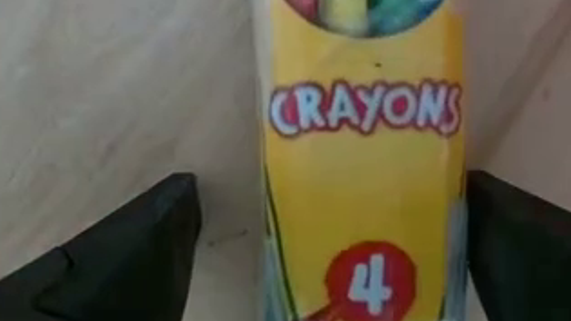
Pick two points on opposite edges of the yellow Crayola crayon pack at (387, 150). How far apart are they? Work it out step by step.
Real size ≈ 3.0 cm
Endpoints: (262, 153), (465, 149)
Size in the image = √((465 - 262)² + (153 - 149)²) = 203 px
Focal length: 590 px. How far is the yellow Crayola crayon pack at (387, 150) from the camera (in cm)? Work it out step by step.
Depth = focal length × real size / size in the image = 590 × 3.0 / 203 = 8.7 cm
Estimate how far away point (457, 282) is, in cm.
8.9
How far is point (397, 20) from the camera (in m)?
0.084
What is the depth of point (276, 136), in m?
0.087
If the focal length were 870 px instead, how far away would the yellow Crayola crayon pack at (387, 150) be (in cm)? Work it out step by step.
Depth = focal length × real size / size in the image = 870 × 3.0 / 203 = 12.9 cm
